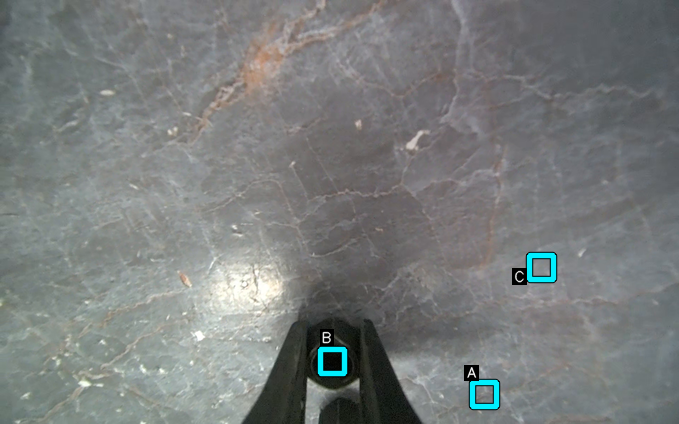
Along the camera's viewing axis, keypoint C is nine centimetres out.
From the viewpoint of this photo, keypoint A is ten centimetres away.
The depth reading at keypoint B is nine centimetres.
